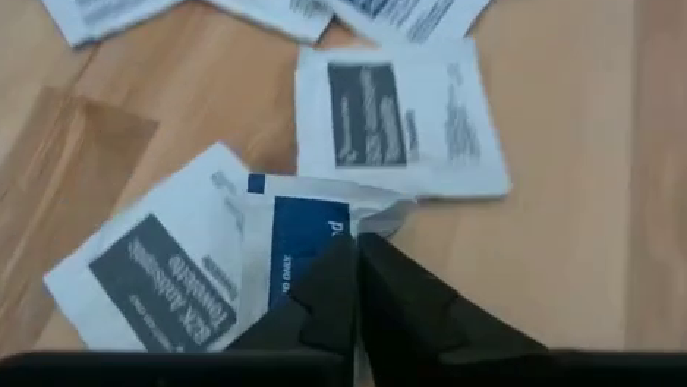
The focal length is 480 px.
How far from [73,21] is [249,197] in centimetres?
8.9

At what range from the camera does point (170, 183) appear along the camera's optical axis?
0.397 feet

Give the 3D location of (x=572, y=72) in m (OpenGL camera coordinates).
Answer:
(0.070, 0.037, -0.148)

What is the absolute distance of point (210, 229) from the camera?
0.382ft

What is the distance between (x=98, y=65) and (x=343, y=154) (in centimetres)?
8.1

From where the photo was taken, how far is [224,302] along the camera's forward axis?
10.9 cm

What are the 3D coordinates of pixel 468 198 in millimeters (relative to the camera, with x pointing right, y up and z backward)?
(32, -1, -127)

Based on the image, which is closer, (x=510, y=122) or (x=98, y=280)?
(x=98, y=280)

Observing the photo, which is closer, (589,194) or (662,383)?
(662,383)

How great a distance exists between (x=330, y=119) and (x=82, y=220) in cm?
7.1

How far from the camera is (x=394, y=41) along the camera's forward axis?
148 millimetres

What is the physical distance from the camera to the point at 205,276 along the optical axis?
0.11 m

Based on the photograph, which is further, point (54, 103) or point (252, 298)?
point (54, 103)

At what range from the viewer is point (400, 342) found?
74 millimetres

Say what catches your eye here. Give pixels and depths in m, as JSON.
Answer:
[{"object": "blue-printed packet", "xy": [301, 226], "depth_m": 0.116}, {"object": "dark-printed packet", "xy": [160, 280], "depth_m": 0.110}]

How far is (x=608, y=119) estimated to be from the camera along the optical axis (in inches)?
5.56

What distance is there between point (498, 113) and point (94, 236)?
115 mm

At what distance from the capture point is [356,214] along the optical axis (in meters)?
0.12
